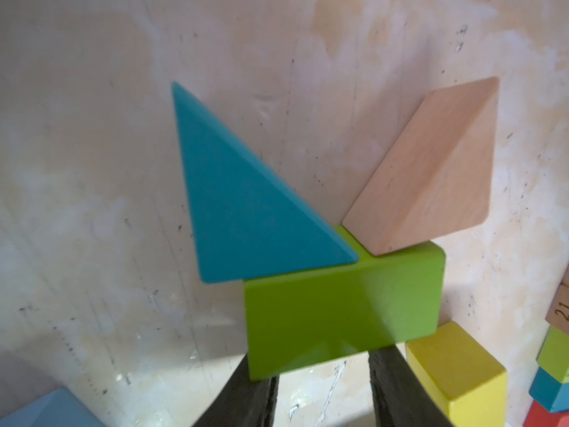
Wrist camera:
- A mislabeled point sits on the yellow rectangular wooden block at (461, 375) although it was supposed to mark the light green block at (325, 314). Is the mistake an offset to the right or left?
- right
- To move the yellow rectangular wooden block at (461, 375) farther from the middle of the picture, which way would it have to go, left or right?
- right
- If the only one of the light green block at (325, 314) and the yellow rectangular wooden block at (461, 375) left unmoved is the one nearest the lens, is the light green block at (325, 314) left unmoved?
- yes
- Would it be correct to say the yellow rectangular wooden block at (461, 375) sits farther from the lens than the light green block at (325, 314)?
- yes
